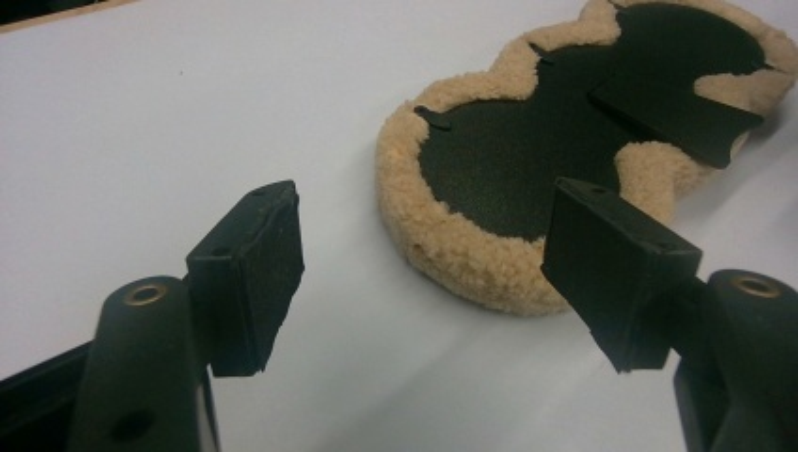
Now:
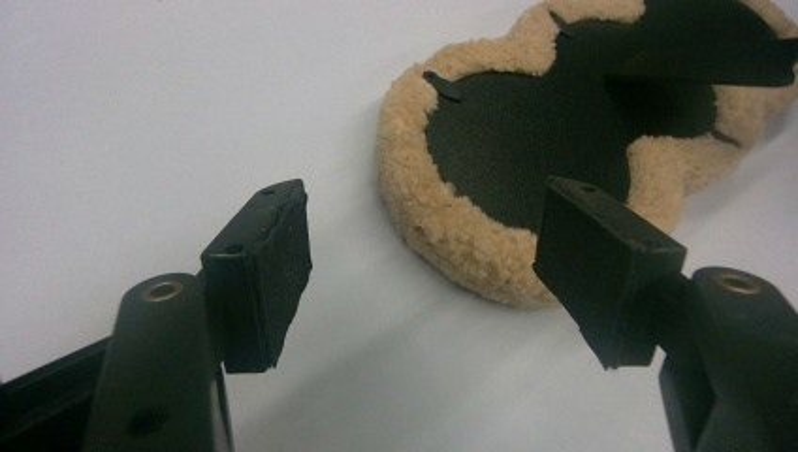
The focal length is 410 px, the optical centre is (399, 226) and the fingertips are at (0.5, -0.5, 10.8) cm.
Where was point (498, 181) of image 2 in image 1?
[490, 197]
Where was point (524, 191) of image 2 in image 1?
[515, 203]
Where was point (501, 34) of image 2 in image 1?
[485, 67]
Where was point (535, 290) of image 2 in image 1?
[533, 294]
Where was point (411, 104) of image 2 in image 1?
[403, 136]
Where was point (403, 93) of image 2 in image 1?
[396, 126]
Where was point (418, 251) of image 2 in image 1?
[420, 268]
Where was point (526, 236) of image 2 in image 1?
[519, 243]
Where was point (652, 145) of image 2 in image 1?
[638, 151]
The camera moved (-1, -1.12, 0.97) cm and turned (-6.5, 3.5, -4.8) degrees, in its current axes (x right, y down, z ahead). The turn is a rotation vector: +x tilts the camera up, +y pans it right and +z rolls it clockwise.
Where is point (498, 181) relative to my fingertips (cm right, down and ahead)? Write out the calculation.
Same point in image 1: (490, 197)
Lens distortion: small
With the camera's turn undone = (490, 197) rotated by (6.5, -3.5, 4.8) degrees = (469, 157)
Shift in x = 469 - 498 = -29 px
Pixels from centre = 469 - 399 = 70 px
Depth = (focal length × move right - pixels from centre × move ahead) / shift = (410 × (-1) - 70 × 0.97) / (-29) = (-410 - 67.9) / (-29) = -477.9 / (-29) = 16.5 cm
Right of the camera = (x - centre x) × depth / focal length = (498 - 399) × 16.5 / 410 = 4.0 cm
Down from the camera = (y - centre y) × depth / focal length = (181 - 226) × 16.5 / 410 = -1.8 cm
From the fingertips = (right, down, depth) - fingertips = (4.0, -1.8, 16.5) - (0.5, -0.5, 10.8) = (3.5, -1.3, 5.7) cm
Would closing now pinch that exact spot? no
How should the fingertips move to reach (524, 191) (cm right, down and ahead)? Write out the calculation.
Same point in image 1: (515, 203)
Lens distortion: small
With the camera's turn undone = (515, 203) rotated by (6.5, -3.5, 4.8) degrees = (493, 165)
Shift in x = 493 - 524 = -31 px
Pixels from centre = 493 - 399 = 94 px
Depth = (focal length × move right - pixels from centre × move ahead) / shift = (410 × (-1) - 94 × 0.97) / (-31) = (-410 - 91.18) / (-31) = -501.18 / (-31) = 16.2 cm
Right of the camera = (x - centre x) × depth / focal length = (524 - 399) × 16.2 / 410 = 4.9 cm
Down from the camera = (y - centre y) × depth / focal length = (191 - 226) × 16.2 / 410 = -1.4 cm
From the fingertips = (right, down, depth) - fingertips = (4.9, -1.4, 16.2) - (0.5, -0.5, 10.8) = (4.4, -0.9, 5.4) cm
Would closing now pinch that exact spot? no
